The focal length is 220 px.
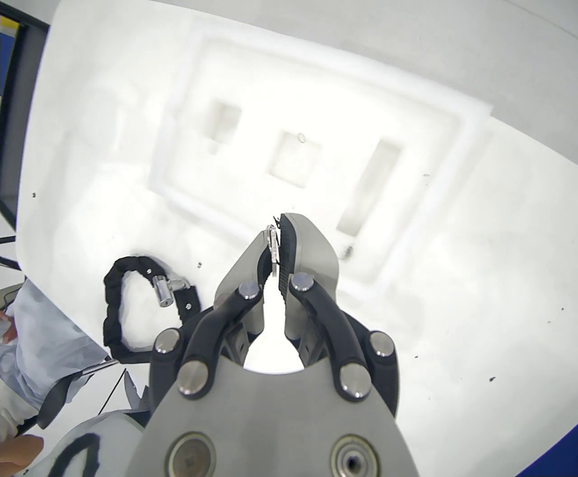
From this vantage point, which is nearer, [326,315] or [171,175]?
[326,315]

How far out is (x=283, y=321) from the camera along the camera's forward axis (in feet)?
0.948

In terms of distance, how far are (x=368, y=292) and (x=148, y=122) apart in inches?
14.72

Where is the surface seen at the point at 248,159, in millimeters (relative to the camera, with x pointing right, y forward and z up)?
(-36, 233, 79)

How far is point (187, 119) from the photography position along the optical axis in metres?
0.243

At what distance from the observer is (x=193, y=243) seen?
311 millimetres

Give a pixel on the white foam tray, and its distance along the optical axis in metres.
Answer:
(469,118), 0.166 metres

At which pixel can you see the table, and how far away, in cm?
(451,316), 22.8 cm

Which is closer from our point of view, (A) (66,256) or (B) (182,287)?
(B) (182,287)

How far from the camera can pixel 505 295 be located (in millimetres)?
208

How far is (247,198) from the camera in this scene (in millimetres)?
239

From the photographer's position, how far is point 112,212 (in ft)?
1.140

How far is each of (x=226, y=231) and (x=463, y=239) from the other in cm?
27.7

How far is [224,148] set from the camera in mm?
238

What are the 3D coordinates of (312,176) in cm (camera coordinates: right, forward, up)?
(3.2, 22.0, 5.6)

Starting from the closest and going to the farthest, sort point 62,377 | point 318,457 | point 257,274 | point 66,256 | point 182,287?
point 318,457
point 257,274
point 182,287
point 66,256
point 62,377

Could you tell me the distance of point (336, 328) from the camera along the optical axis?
0.232 ft

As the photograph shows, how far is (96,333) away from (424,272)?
0.580 meters

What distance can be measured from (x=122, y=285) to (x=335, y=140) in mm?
410
